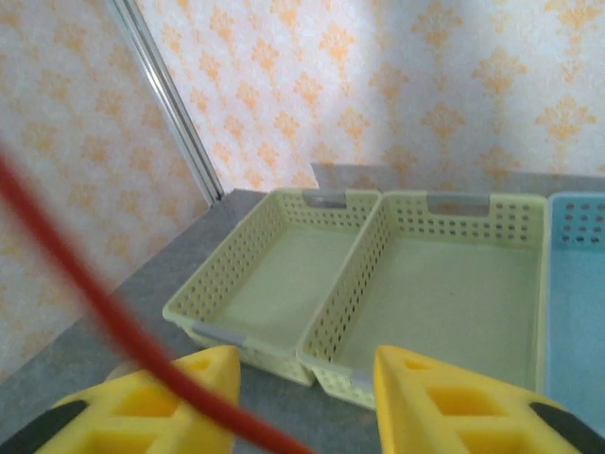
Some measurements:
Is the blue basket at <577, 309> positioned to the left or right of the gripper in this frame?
Right

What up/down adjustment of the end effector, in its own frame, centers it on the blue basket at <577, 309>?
Down: 7.4 inches

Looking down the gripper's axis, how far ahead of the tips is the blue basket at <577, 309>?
9.9 inches

